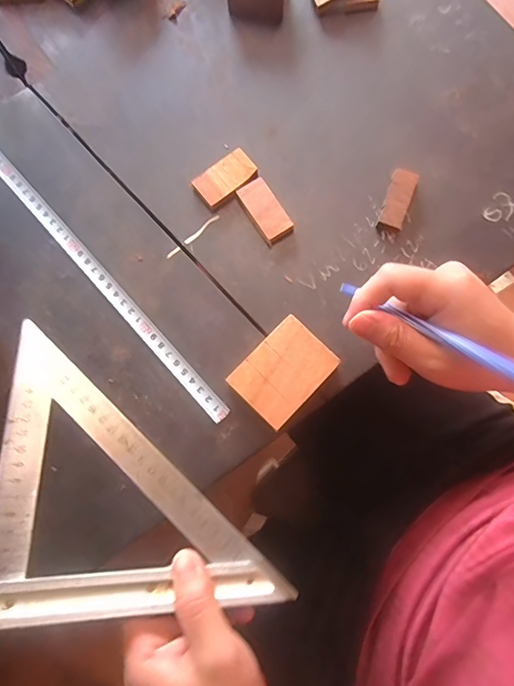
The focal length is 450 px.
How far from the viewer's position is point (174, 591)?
0.286 metres

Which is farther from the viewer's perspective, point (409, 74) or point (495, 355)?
point (409, 74)

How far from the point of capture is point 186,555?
11.54 inches

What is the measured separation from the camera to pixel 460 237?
391 mm

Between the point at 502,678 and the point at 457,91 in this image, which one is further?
the point at 457,91

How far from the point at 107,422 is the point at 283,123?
304 millimetres

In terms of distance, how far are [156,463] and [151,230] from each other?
0.660 ft

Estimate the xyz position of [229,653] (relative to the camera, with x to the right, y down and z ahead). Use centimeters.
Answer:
(-1.6, 18.0, 27.0)

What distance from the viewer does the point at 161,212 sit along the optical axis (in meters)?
0.402

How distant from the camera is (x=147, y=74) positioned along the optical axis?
42.8 centimetres

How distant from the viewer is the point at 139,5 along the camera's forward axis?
1.452 ft

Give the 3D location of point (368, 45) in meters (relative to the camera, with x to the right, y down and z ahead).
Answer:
(0.109, -0.291, 0.431)

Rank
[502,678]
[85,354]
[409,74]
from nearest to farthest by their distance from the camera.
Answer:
[502,678], [85,354], [409,74]

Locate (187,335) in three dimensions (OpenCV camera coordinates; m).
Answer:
(-0.058, -0.007, 0.382)

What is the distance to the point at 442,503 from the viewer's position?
1.406ft

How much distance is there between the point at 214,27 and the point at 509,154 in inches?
12.01

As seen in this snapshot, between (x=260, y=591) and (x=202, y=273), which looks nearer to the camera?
(x=260, y=591)

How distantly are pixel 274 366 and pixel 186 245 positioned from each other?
0.137m

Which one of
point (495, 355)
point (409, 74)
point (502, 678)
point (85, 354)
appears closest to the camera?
point (495, 355)

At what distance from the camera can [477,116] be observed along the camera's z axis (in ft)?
1.337

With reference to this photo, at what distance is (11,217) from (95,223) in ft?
0.248

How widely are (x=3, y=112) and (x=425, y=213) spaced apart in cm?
40.4

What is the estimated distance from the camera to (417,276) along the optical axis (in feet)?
0.869
